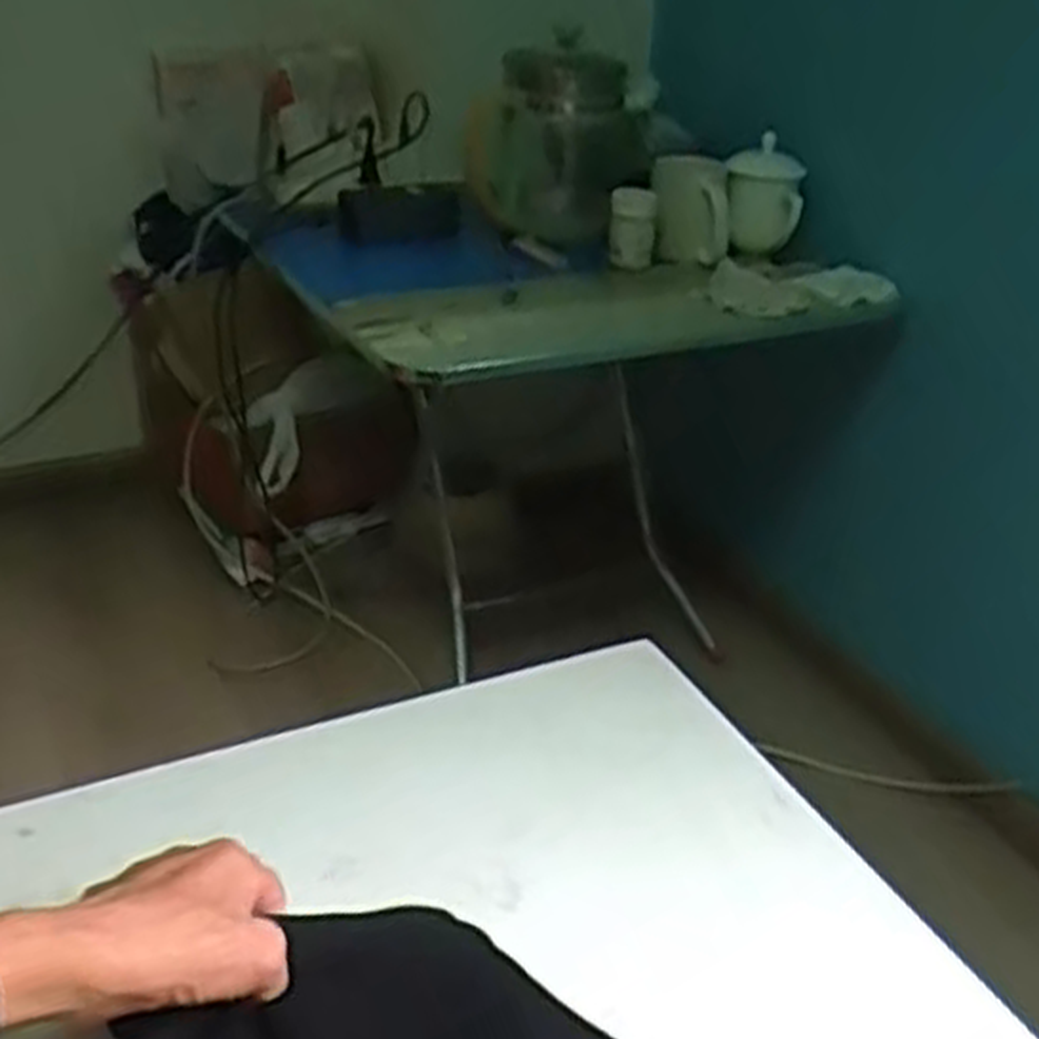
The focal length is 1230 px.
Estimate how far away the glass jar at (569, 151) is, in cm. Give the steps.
Edge pixels: (558, 26), (557, 247)
Real size: about 25.5 cm
Size in the image = sqrt((558 - 557)^2 + (247 - 26)^2) = 221 px
Distance = focal length * real size / size in the image = 1230 * 25.5 / 221 = 141.9 cm
